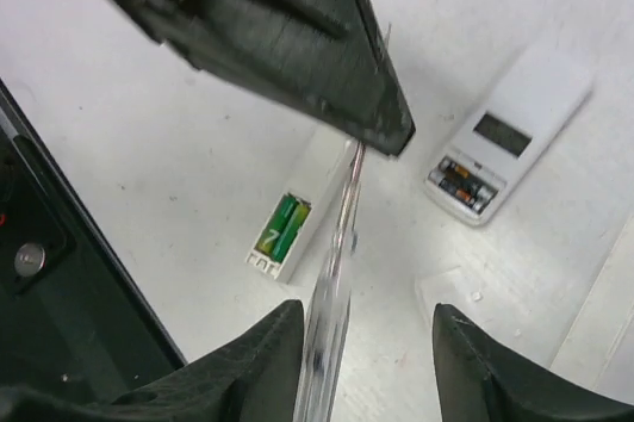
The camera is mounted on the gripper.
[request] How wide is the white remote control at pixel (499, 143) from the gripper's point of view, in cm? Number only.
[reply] 5.3
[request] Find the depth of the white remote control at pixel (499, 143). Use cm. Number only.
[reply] 31.2
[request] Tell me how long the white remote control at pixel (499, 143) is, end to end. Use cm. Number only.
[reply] 13.6
